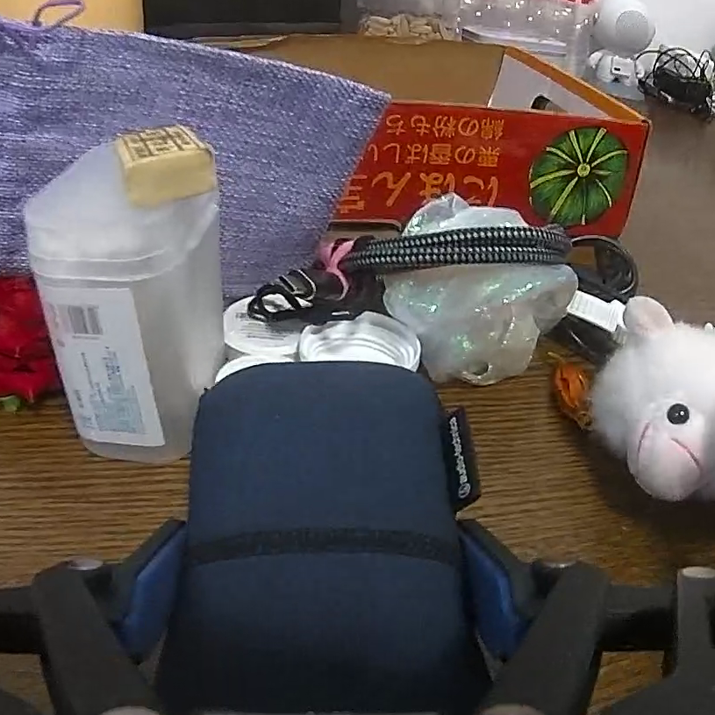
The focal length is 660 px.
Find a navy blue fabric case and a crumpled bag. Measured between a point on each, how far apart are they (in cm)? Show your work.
Navy blue fabric case: at (317, 454), depth: about 15.7 cm
Crumpled bag: at (477, 313), depth: about 20.7 cm
Gap in the image plane: about 6.4 cm
Depth gap = 20.7 - 15.7 = 5.0 cm
Straight-line distance = sqrt(gap in the image plane^2 + depth gap^2) = sqrt(6.4^2 + 5.0^2) = 8.1 cm
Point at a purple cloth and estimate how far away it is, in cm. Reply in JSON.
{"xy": [269, 130], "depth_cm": 20.2}
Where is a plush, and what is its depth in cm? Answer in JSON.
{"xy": [697, 416], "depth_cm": 16.5}
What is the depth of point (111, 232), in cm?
15.0
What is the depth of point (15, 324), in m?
0.203
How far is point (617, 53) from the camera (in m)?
0.685
